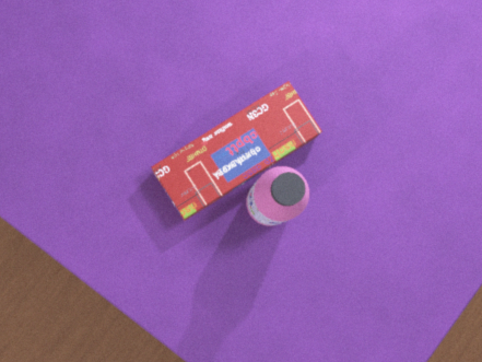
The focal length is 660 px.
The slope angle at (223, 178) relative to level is 0 degrees.
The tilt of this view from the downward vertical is 8 degrees.
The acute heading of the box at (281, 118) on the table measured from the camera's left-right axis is 33 degrees.
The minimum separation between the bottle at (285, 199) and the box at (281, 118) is 0.7 centimeters.
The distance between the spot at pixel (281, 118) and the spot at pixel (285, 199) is 14.1 centimeters.
